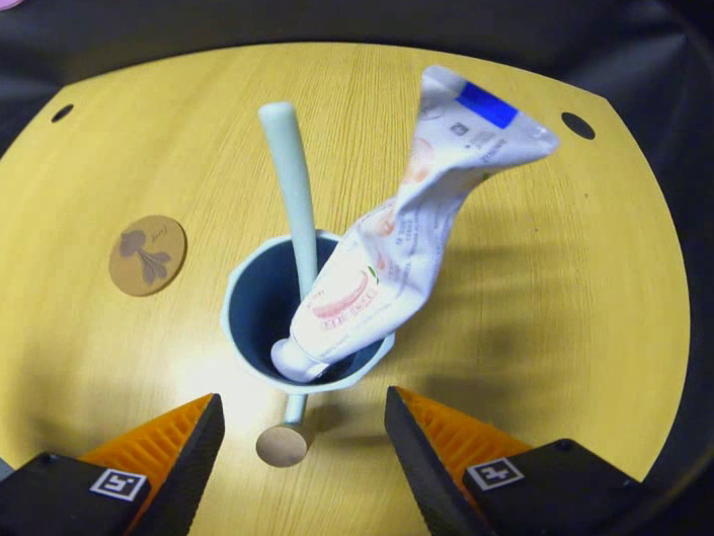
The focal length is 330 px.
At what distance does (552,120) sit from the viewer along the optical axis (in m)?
0.314

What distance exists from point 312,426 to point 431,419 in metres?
0.097

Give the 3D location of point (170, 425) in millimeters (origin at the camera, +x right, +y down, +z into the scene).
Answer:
(-70, 72, 98)

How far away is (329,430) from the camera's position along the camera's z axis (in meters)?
0.180

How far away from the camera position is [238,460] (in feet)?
0.546

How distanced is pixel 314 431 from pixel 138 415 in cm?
12.8

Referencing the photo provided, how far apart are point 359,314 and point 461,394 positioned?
13.1 cm

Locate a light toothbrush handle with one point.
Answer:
[290, 182]

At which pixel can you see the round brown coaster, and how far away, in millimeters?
(147, 254), 217 millimeters

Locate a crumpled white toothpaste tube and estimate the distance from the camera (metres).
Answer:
[405,238], 0.094 metres

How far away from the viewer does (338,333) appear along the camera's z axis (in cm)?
11.7

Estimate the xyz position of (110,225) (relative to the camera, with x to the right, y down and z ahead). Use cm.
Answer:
(-22.1, -4.4, 23.0)

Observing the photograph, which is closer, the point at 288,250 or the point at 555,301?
the point at 288,250

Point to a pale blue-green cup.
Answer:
[253,319]

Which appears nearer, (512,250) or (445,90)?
(445,90)

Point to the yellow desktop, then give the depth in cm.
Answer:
[562, 324], 21.4 cm

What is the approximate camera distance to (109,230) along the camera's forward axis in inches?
8.95

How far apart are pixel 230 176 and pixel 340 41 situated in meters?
0.335

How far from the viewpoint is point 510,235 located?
9.54 inches

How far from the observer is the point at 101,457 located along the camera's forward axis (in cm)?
6.3

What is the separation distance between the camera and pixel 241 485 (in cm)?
15.9

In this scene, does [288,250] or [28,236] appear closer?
[288,250]
